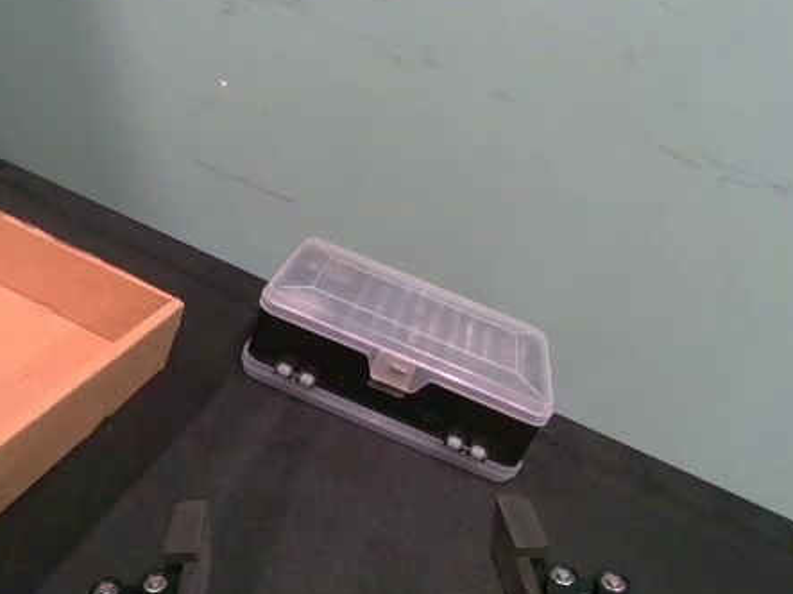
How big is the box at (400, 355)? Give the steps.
Physical size ≈ 15.5 cm
Edges: (261, 296), (547, 418)
Size in pixels = √((547 − 261)² + (418 − 296)²) = 311 px
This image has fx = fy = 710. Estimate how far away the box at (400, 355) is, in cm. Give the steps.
Distance = focal length × physical size ÷ size in pixels = 710 × 15.5 ÷ 311 = 35.4 cm
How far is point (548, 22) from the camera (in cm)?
60.1
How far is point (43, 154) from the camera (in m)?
0.831
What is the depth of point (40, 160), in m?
0.836
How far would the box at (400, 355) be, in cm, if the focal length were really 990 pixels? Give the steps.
Distance = focal length × physical size ÷ size in pixels = 990 × 15.5 ÷ 311 = 49.3 cm
